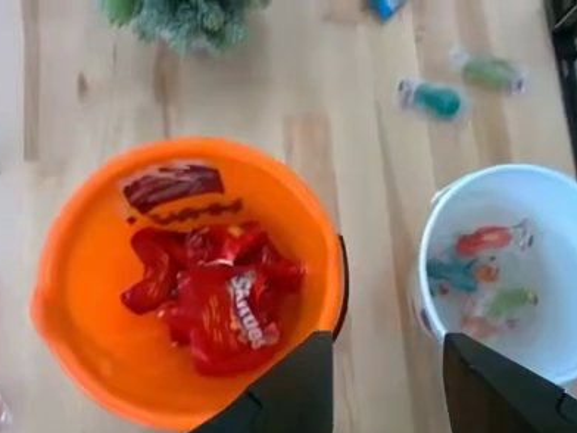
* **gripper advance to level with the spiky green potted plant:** 28.5 centimeters
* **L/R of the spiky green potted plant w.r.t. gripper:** Left
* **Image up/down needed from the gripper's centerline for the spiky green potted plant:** Up
